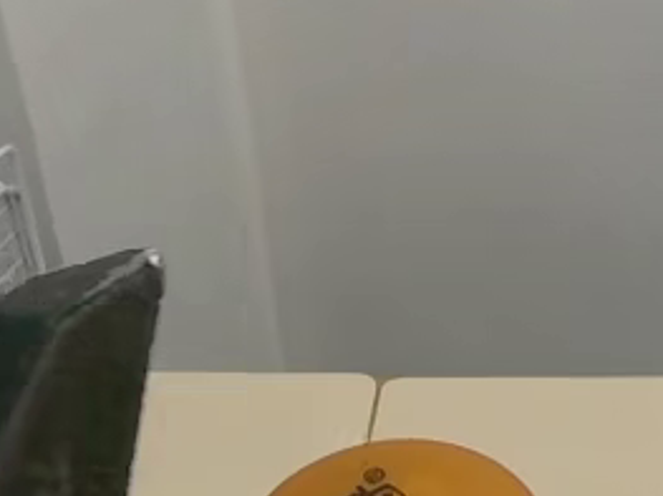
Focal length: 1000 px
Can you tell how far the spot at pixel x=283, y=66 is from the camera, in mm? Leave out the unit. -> 842
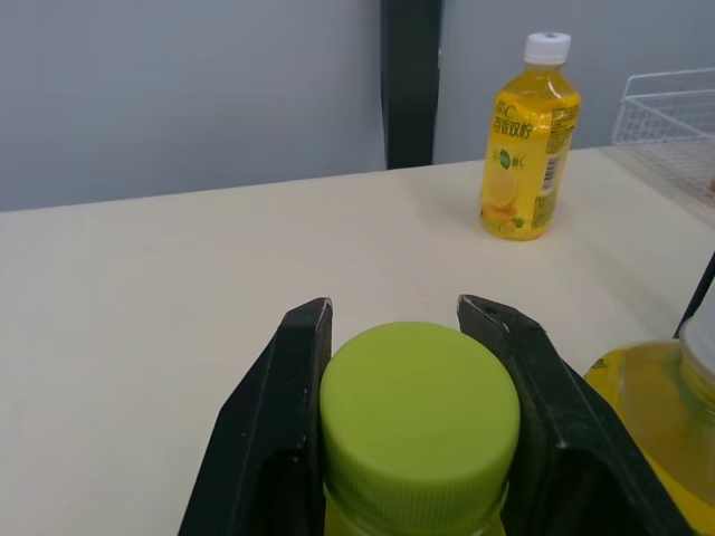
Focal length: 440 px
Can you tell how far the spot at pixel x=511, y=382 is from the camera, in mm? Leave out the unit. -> 69
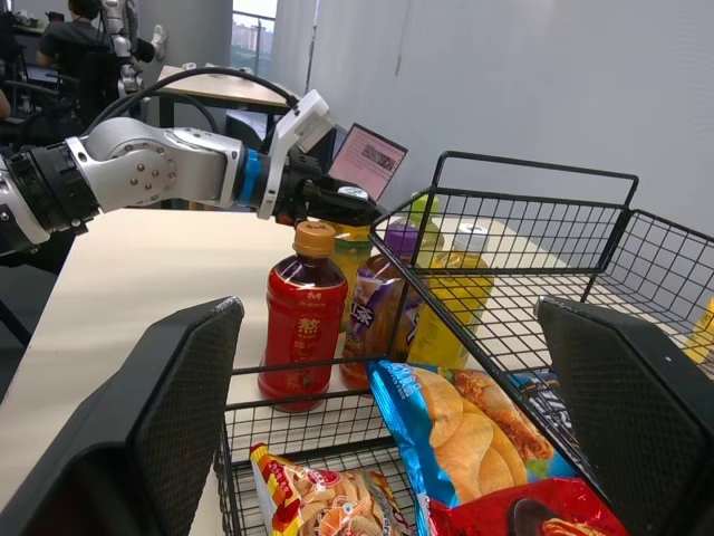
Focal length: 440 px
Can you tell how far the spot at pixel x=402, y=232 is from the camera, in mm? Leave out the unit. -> 356
